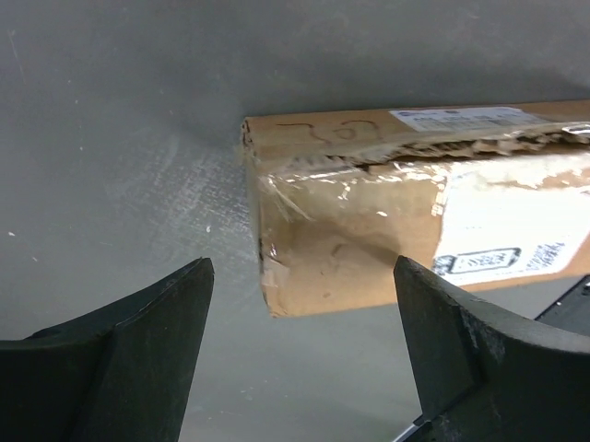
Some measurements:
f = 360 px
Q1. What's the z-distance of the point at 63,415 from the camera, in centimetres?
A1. 6 centimetres

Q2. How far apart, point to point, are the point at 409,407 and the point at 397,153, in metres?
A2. 0.32 metres

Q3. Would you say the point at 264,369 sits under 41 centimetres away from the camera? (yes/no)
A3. yes

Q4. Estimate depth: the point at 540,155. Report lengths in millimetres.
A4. 142 millimetres

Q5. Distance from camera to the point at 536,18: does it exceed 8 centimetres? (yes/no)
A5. yes

